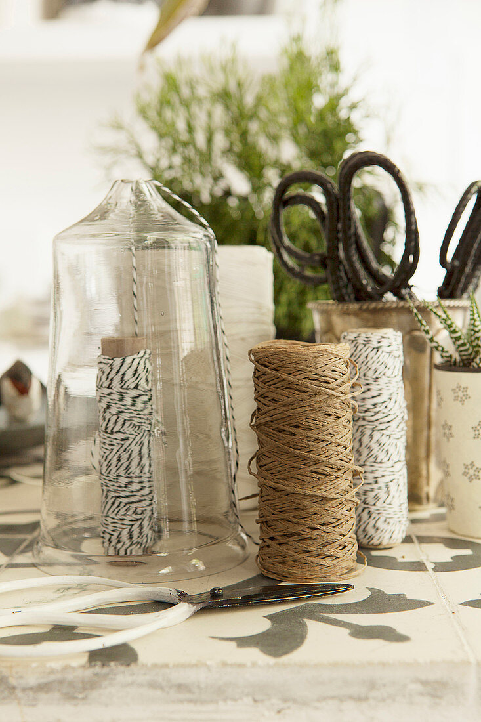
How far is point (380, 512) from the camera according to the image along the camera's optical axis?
1.44ft

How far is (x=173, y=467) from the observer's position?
41 centimetres

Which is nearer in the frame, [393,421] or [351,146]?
[393,421]

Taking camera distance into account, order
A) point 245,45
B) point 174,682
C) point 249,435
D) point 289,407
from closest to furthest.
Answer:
1. point 174,682
2. point 289,407
3. point 249,435
4. point 245,45

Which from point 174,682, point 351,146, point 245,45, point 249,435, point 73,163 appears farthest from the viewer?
point 73,163

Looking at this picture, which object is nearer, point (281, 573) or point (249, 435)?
point (281, 573)

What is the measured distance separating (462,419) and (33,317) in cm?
108

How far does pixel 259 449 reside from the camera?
406mm

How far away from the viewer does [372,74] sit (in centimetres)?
122

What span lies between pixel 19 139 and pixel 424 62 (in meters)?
0.83

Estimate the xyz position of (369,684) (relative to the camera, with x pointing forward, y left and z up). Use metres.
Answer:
(0.30, -0.06, -0.15)

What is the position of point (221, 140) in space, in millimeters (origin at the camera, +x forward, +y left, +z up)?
(778, 23, 269)

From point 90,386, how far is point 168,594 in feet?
0.46

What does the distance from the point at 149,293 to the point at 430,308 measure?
0.64 ft

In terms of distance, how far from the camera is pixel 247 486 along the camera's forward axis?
529mm

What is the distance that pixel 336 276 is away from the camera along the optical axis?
1.62 ft

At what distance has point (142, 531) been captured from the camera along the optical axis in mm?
406

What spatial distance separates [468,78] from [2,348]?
1053 millimetres

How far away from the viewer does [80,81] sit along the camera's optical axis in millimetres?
1260

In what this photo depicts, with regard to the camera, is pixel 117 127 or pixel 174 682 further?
pixel 117 127

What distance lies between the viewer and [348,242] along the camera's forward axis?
0.47 meters

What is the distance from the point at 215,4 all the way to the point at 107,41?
20 centimetres

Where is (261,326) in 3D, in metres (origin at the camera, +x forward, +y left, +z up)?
(0.54, -0.02, 0.03)
